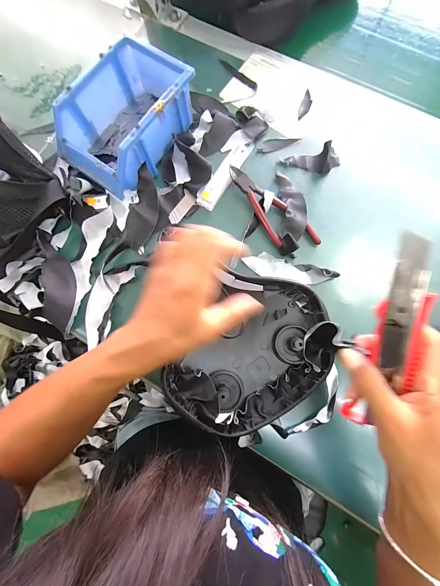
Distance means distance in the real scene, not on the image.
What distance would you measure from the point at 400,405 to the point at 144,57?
19.45 inches

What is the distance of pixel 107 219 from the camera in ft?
1.121

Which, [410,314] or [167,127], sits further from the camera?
[167,127]

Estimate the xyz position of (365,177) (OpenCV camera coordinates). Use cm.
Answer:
(21.2, -16.7, 36.0)

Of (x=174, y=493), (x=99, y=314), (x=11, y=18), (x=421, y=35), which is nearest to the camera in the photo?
(x=174, y=493)

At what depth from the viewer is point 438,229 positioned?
0.334m

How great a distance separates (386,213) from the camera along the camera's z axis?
348mm

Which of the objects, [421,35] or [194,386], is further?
[421,35]

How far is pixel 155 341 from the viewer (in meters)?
0.200

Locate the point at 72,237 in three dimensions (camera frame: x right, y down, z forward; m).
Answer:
(-0.214, -0.080, 0.359)

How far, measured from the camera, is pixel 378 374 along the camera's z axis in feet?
0.632

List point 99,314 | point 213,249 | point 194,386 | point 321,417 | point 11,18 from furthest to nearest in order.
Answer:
point 11,18 → point 99,314 → point 321,417 → point 194,386 → point 213,249

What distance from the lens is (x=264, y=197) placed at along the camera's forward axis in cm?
34.1

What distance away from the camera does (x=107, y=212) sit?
338 mm

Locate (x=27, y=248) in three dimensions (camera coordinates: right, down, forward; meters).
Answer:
(-0.260, -0.060, 0.335)

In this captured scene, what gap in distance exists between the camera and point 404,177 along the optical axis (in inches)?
14.08

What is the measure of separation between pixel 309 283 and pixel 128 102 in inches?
15.48

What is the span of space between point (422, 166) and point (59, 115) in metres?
0.503

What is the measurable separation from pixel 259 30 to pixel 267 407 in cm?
57.2

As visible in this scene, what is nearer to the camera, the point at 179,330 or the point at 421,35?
the point at 179,330

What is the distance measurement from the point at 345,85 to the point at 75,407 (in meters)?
0.568

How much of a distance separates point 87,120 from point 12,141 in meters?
0.099

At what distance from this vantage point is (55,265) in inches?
12.98
